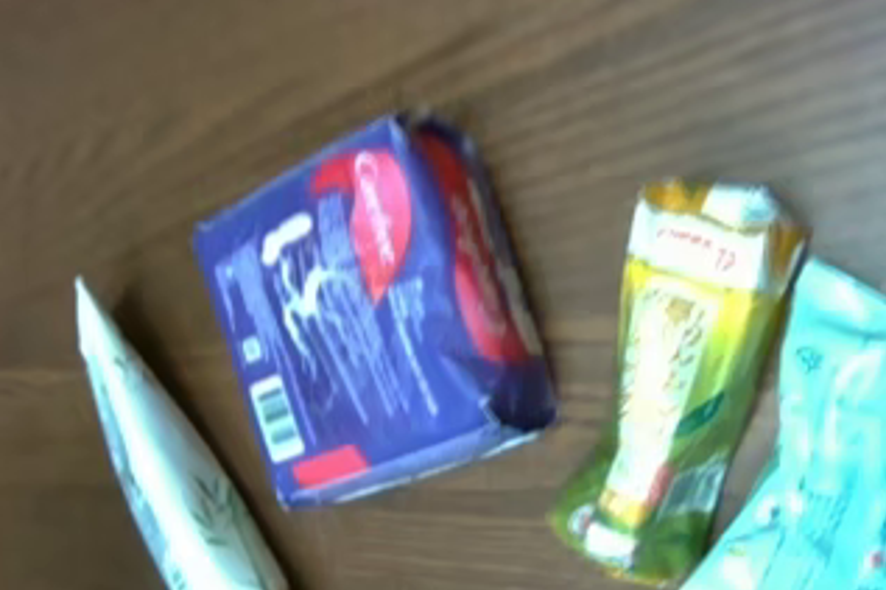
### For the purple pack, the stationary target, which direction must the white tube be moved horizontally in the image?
Right.

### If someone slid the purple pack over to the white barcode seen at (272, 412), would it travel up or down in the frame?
Down.

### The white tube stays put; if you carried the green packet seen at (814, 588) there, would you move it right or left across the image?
Left.

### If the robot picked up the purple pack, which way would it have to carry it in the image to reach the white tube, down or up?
Down.

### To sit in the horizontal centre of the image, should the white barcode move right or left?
Right.

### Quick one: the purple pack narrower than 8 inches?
Yes.

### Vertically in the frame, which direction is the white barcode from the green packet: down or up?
Up.

